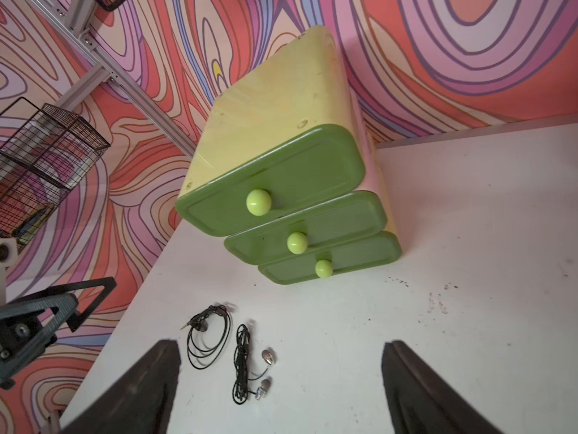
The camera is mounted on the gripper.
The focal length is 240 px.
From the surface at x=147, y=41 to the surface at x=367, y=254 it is 62.3cm.
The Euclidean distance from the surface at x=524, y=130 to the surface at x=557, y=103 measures 4.9cm.
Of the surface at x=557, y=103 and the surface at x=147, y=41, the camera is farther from the surface at x=147, y=41.
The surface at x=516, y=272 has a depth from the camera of 25.8cm.
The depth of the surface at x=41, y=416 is 57.1cm.
